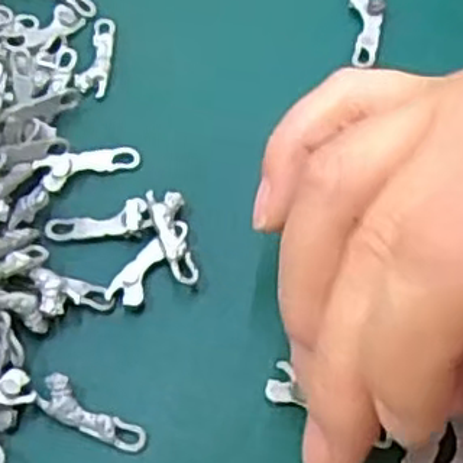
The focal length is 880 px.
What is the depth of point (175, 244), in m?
0.226
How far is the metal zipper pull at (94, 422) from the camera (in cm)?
20.8
